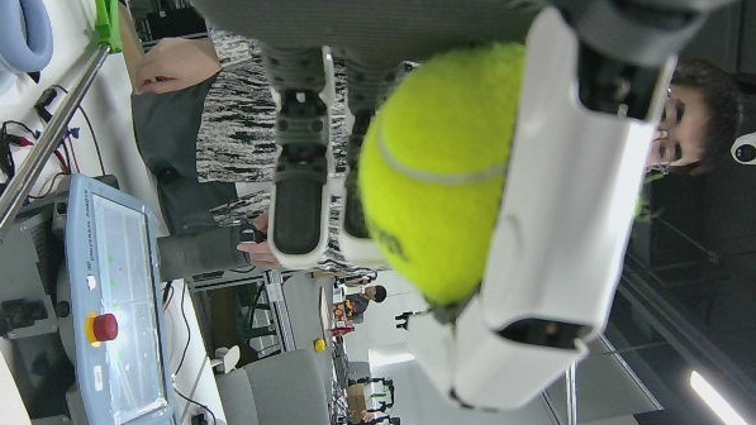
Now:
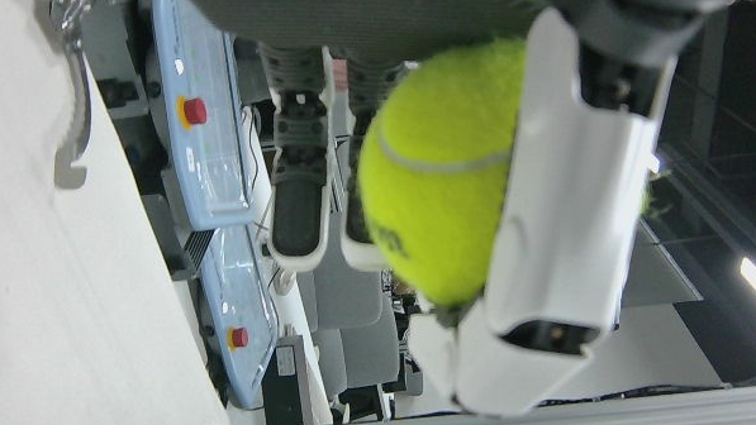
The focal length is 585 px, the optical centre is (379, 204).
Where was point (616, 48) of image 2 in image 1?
on the gripper
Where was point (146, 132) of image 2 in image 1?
[56, 342]
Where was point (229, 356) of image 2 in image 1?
out of view
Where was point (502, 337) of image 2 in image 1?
on the gripper
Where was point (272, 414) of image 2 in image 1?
out of view
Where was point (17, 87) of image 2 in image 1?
out of view
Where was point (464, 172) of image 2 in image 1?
moved
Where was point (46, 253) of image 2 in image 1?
out of view
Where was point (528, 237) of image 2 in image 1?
moved
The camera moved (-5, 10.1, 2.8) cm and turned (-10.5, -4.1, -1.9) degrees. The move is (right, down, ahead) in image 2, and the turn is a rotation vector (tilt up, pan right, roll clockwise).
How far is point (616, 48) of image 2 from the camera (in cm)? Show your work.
Same point in image 1: it moves with the camera, so can't triangulate
Depth: about 7.1 cm
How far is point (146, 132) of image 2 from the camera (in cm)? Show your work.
Same point in image 1: (56, 342)
Lens distortion: small
Corrected for the turn = (56, 342) rotated by (10.5, 4.1, 1.9) degrees = (113, 220)
Shift in y = 220 - 132 = 88 px
Pixels from centre = 220 - 204 = 16 px
Depth = (focal length * move down - pixels from centre * move ahead) / shift = (585 * 10.1 - 16 * 2.8) / 88 = (5908.5 - 44.8) / 88 = 5863.7 / 88 = 66.6 cm
